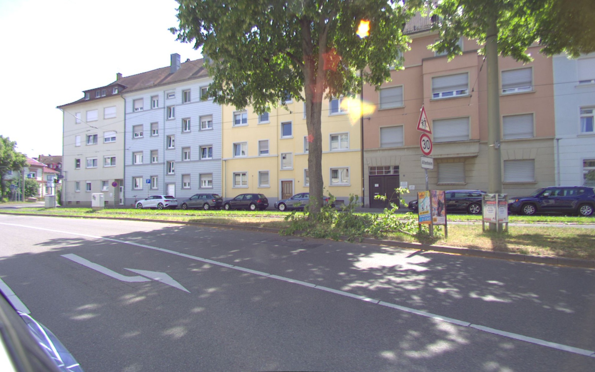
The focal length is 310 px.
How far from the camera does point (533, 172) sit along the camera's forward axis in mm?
21226

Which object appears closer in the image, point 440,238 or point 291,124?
point 440,238

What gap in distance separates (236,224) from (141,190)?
29.1m

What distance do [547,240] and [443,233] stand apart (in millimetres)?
2100

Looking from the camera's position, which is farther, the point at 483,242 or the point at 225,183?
the point at 225,183

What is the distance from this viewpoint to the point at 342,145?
27162mm

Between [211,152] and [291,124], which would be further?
[211,152]

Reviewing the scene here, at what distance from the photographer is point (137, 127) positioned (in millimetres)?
37391

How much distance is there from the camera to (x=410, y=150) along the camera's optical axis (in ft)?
80.0

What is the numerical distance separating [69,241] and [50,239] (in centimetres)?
145

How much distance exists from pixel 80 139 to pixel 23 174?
30019 millimetres

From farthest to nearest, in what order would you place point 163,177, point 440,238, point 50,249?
point 163,177
point 50,249
point 440,238

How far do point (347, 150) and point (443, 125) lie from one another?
752 centimetres

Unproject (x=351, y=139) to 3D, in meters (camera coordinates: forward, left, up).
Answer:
(26.37, -4.99, 3.81)

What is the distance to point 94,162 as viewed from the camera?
4041 cm

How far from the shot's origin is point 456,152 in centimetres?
2234

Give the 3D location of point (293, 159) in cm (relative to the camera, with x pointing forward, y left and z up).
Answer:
(2867, -7, 229)

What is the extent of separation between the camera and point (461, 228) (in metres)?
9.93

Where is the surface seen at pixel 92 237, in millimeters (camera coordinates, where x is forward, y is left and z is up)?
(9898, 6420, -1636)

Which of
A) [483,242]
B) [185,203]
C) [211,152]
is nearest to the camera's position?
[483,242]

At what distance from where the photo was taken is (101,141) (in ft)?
130

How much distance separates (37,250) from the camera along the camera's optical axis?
25.4ft

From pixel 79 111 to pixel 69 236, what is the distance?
3941cm
